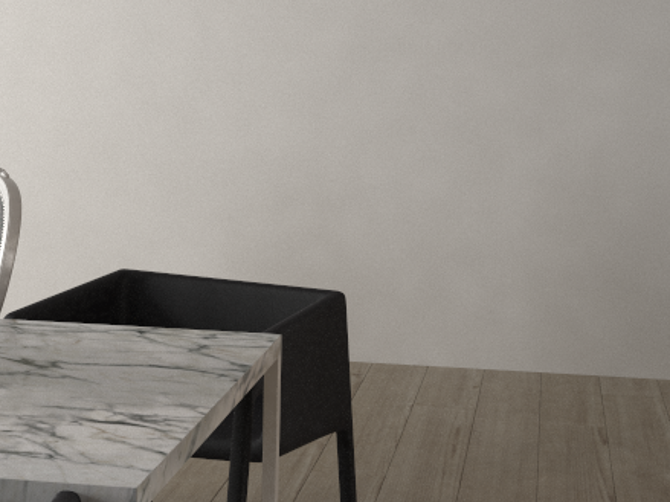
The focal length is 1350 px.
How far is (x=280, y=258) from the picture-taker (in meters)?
4.76

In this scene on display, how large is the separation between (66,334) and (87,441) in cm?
66

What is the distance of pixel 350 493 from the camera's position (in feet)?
9.87

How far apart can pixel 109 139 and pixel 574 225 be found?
1656mm

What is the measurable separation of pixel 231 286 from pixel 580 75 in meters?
1.98

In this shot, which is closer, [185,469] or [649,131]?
[185,469]

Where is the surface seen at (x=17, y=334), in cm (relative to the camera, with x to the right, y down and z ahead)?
(-56, 15, 244)

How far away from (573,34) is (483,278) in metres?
0.89

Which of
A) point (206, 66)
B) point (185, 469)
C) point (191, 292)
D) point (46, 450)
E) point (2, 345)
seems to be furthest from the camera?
point (206, 66)

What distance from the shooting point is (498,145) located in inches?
180

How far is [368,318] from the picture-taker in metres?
4.74

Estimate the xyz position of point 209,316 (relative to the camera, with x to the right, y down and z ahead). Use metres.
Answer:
(-0.27, 0.14, 2.98)

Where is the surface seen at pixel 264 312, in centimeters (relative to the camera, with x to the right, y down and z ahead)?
(-15, 13, 293)

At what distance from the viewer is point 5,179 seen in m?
2.93

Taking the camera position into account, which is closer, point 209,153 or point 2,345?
point 2,345

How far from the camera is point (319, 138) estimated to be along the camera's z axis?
468cm

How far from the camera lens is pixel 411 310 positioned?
4715 millimetres

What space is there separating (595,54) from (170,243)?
5.33ft

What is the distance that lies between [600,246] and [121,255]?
168 centimetres

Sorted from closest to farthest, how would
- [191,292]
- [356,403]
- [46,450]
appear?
[46,450]
[191,292]
[356,403]

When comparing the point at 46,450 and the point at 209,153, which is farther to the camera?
the point at 209,153

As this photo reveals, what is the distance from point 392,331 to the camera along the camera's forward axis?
4.74m

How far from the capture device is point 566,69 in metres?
4.51
